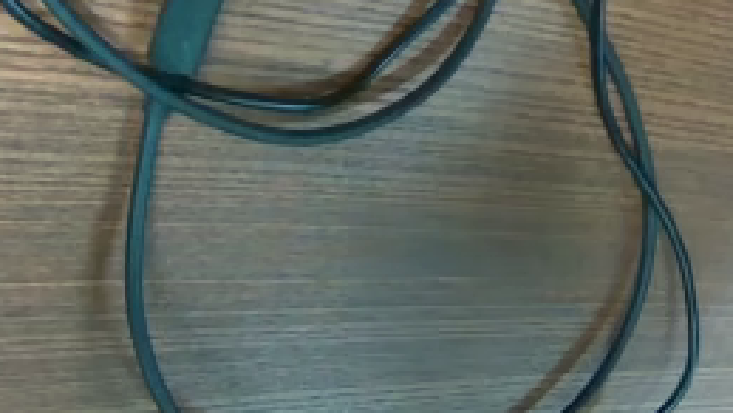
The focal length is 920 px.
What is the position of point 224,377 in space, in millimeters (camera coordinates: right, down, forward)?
(-37, 45, 242)

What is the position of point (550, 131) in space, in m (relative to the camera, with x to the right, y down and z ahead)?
(0.054, -0.022, 0.271)

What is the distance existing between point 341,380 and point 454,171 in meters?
0.067

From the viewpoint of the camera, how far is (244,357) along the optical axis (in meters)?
0.243

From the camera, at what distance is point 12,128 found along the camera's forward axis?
0.646ft

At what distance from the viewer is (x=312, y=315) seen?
0.250 metres

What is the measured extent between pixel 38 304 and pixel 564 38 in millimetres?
159

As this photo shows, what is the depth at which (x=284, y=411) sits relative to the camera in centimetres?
25.5

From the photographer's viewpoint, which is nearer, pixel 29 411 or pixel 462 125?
pixel 29 411

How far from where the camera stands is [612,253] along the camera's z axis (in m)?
0.299

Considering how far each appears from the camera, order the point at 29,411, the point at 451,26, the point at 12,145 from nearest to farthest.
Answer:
the point at 12,145, the point at 29,411, the point at 451,26

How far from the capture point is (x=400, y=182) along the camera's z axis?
25.0 centimetres

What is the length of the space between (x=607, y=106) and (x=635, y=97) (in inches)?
0.50

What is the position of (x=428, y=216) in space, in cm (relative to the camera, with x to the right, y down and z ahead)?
(1.7, 0.3, 25.8)

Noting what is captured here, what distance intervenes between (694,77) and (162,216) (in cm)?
17.6

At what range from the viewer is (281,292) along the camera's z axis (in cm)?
24.3

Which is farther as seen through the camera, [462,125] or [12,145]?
[462,125]

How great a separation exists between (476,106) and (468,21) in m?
0.024

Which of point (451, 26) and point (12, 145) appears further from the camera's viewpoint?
point (451, 26)

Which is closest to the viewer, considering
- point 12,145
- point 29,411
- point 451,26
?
point 12,145

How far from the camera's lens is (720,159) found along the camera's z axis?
1.020 ft

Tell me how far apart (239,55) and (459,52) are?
0.201 feet

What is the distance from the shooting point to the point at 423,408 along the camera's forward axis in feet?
0.917
